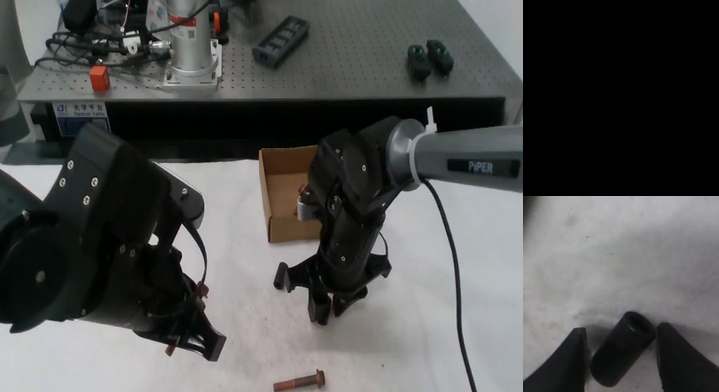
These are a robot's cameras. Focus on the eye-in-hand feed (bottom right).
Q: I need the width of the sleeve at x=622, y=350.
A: around 1.8cm
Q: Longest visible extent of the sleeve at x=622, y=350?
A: around 3.9cm
